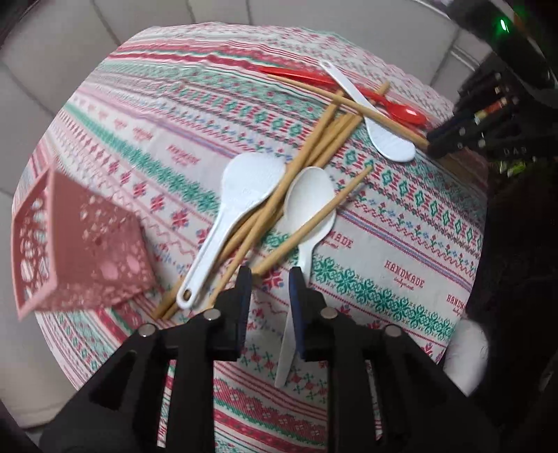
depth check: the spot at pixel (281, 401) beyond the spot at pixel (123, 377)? Yes.
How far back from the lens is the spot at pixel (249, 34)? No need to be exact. 0.25 m.
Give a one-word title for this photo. Utensils
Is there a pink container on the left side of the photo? Yes, there is.
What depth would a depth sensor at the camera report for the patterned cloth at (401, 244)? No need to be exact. 0.16 m.
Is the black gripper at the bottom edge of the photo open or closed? The gripper is open, with a gap between its two fingers.
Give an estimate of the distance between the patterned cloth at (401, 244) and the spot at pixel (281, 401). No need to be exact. 0.15 m.
